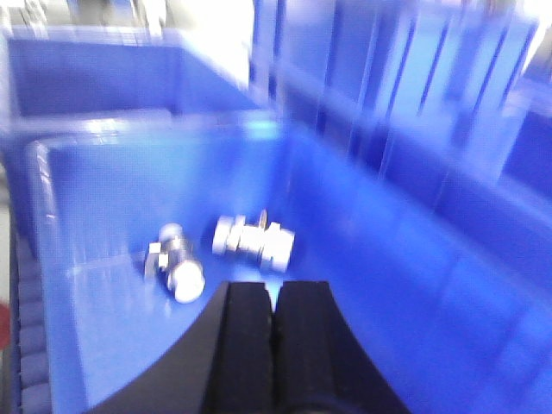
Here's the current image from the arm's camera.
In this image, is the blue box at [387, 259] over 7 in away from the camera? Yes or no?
Yes
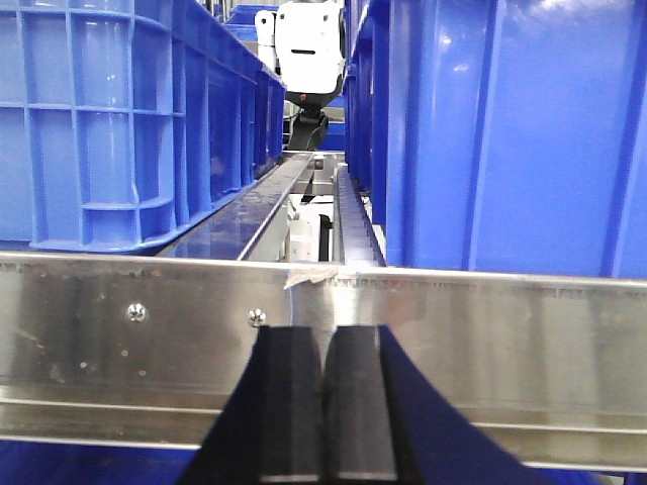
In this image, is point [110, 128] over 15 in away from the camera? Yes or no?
No
